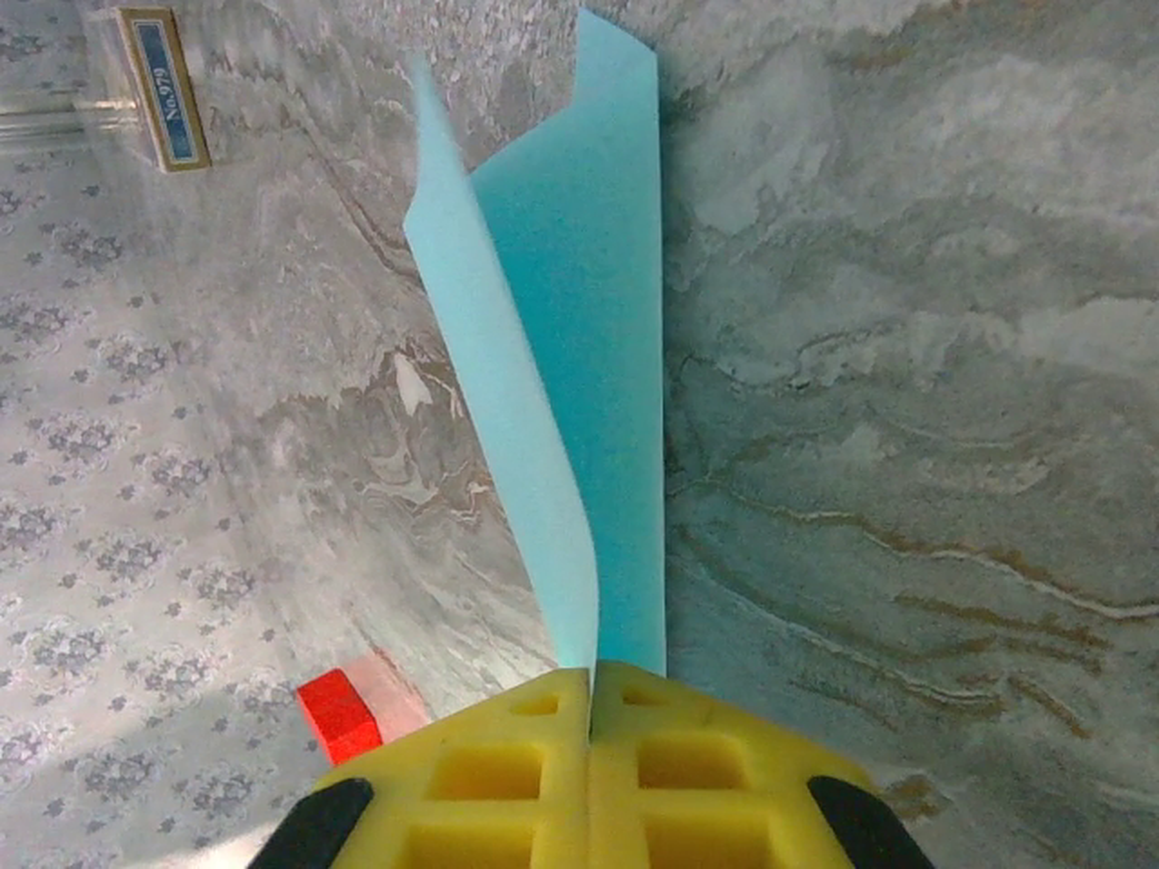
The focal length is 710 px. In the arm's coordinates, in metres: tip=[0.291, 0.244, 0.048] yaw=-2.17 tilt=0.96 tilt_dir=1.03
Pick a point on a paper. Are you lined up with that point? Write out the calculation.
Paper: pixel (536, 248)
Going straight down, the gripper lands at: (760, 601)
Gap right in the image: about -0.049 m
Gap up in the image: about 0.047 m
Image right, in the arm's axes = (cos(yaw), sin(yaw)) = (cos(-2.17), sin(-2.17)) = (-0.564, -0.826)
Image up, in the arm's axes = (-sin(yaw), cos(yaw)) = (0.826, -0.564)
Move = gap right * image right + gap up * image up = -0.049 * (-0.564, -0.826) + 0.047 * (0.826, -0.564) = (0.066, 0.014) m
Goal = tip + move = (0.291, 0.244) + (0.066, 0.014) = (0.357, 0.258) m
Length of the move = sqrt(0.066^2 + 0.014^2) = 0.067 m
Lined up (within 0.02 m)? 0.067 >= 0.02, so no
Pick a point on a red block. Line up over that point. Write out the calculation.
Red block: pixel (339, 719)
Going straight down, the gripper lands at: (760, 601)
Gap right in the image: about -0.273 m
Gap up in the image: about -0.272 m
Image right, in the arm's axes = (cos(yaw), sin(yaw)) = (cos(-2.17), sin(-2.17)) = (-0.564, -0.826)
Image up, in the arm's axes = (-sin(yaw), cos(yaw)) = (0.826, -0.564)
Move = gap right * image right + gap up * image up = -0.273 * (-0.564, -0.826) + (-0.272) * (0.826, -0.564) = (-0.071, 0.379) m
Goal = tip + move = (0.291, 0.244) + (-0.071, 0.379) = (0.220, 0.623) m
Length of the move = sqrt((-0.071)^2 + 0.379^2) = 0.386 m
Lined up before the move (within 0.02 m)? 0.386 >= 0.02, so no
